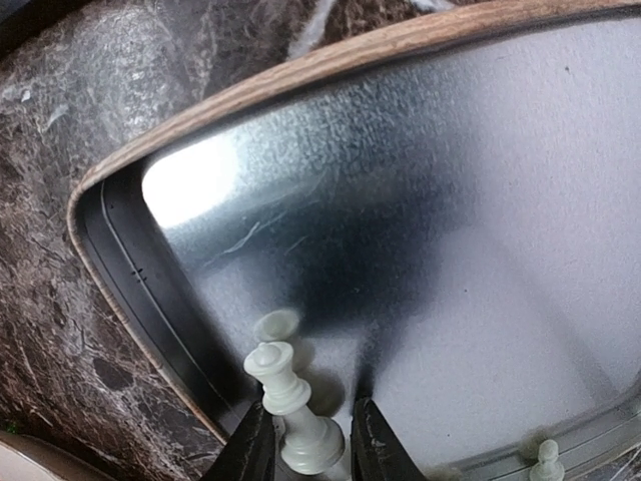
The scene depth at the grey tray near (481, 200) is 66 mm.
The Euclidean distance from pixel (382, 197) to the grey tray near (481, 200) measures 21 mm.
Relative to the camera, pixel (112, 462) sits at a depth of 130 mm.
The distance from the camera to pixel (482, 412) is 93 mm.
